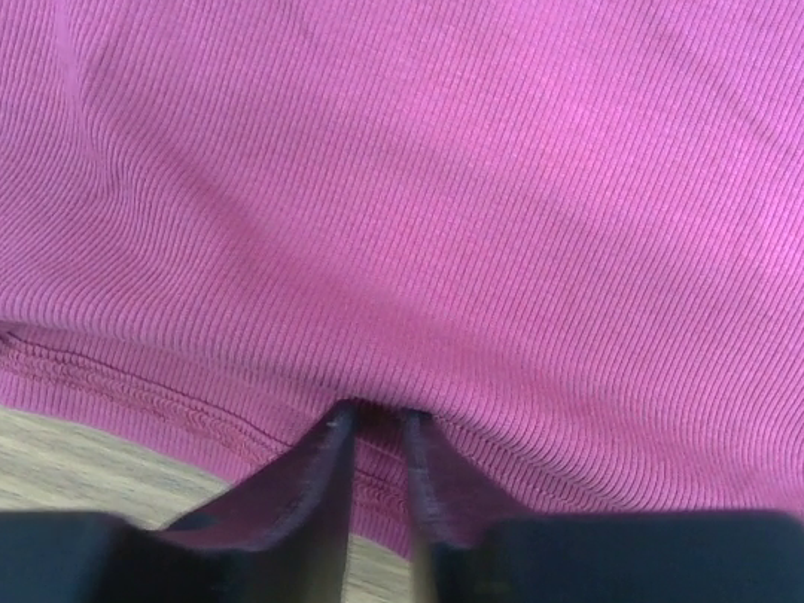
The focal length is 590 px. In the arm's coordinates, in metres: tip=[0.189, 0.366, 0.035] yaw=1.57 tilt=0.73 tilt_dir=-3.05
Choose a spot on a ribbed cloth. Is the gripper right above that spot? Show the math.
Ribbed cloth: at (550, 213)
Spot straight below the gripper: (378, 412)
Gap right in the image ≈ 0.042 m
Gap up in the image ≈ 0.049 m
Image right, in the arm's axes = (cos(yaw), sin(yaw)) = (cos(1.57), sin(1.57)) = (0.001, 1.000)
Image up, in the arm's axes = (-sin(yaw), cos(yaw)) = (-1.000, 0.001)
Move = gap right · image right + gap up · image up = 0.042 · (0.001, 1.000) + 0.049 · (-1.000, 0.001) = (-0.049, 0.042) m
Goal = tip + move = (0.189, 0.366) + (-0.049, 0.042) = (0.140, 0.408) m
Distance to move = √((-0.049)² + 0.042²) = 0.065 m
Lined up (within 0.02 m)? 0.065 ≥ 0.02, so no
